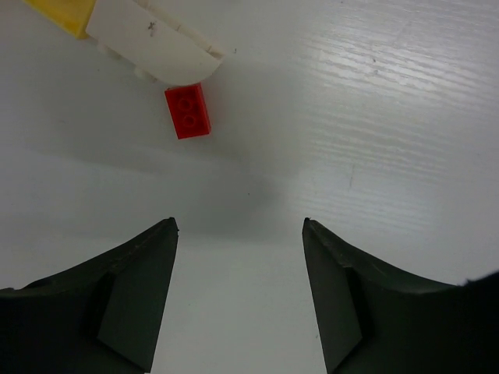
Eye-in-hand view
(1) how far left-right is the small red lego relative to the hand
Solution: 1.0 inches to the left
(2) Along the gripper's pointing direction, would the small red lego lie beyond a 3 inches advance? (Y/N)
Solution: N
